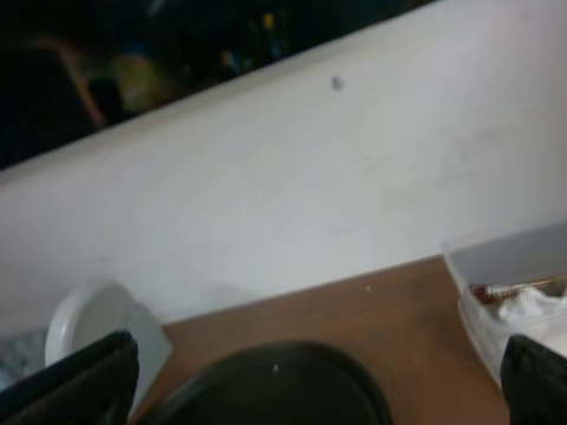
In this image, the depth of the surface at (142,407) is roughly 0.586 metres.
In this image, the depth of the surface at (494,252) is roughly 0.482 metres.
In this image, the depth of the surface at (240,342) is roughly 0.639 metres.
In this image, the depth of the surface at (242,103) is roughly 0.619 metres.
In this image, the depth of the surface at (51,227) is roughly 0.775 metres.
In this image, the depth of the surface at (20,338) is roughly 0.775 metres.
